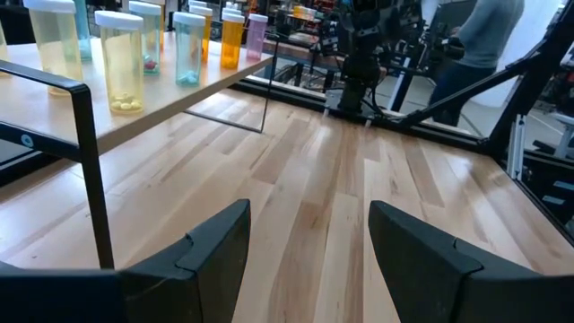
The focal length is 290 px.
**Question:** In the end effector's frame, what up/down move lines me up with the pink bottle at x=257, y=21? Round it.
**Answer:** Up by 4 inches.

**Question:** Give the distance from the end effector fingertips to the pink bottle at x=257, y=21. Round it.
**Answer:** Approx. 16 inches.

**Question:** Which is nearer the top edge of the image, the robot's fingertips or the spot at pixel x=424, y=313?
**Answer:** The robot's fingertips.

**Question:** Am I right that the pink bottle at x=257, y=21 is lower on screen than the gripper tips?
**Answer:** No.

